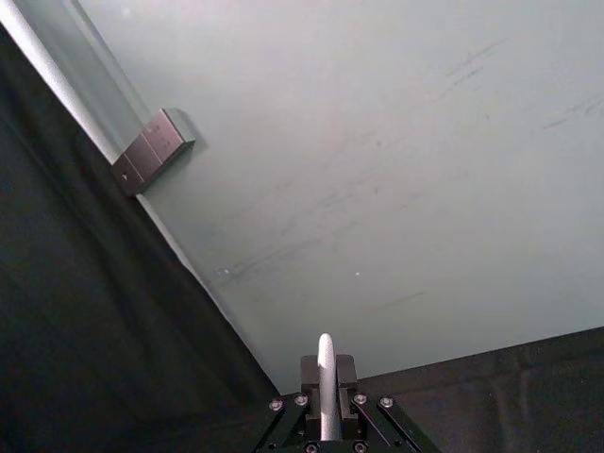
I want to know how far the surface at 92,37 is from the camera. Give it in cm.
Answer: 84.4 cm
How much greater is the camera distance to the surface at 192,313 than to the surface at 484,46 in cm?
Answer: 40.6 cm
Estimate depth: the surface at 108,296. Give it in cm.
Answer: 89.7 cm
How far does the camera sit from the surface at 574,339 in cm?
Answer: 34.7 cm
distance camera the surface at 533,125
Give it in cm.
Answer: 56.4 cm
I'm wondering how far the surface at 192,313 is from the surface at 533,125. Give it in cm.
Answer: 84.2 cm
